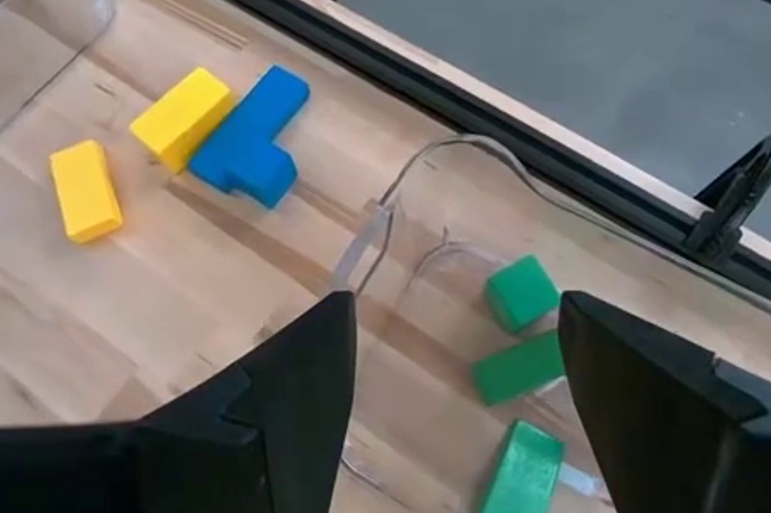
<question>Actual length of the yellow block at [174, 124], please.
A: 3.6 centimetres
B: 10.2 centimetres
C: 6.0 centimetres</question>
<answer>C: 6.0 centimetres</answer>
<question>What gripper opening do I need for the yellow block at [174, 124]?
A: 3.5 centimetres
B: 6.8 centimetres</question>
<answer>A: 3.5 centimetres</answer>
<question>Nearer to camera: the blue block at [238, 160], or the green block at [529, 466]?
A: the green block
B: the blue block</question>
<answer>A: the green block</answer>
